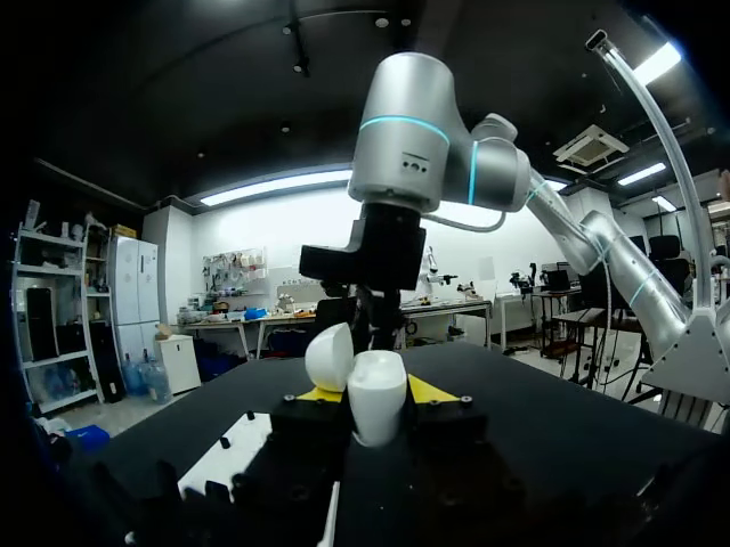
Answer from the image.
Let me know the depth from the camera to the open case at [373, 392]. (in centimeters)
9.0 centimeters from the camera.
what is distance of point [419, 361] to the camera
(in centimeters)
I'd say 55.4 centimeters.
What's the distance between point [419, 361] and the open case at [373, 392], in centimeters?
Estimated: 49.3 centimeters.
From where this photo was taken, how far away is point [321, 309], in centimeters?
The depth is 200.2 centimeters.
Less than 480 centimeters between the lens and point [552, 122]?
yes
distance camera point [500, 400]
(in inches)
It's 11.6 inches away.
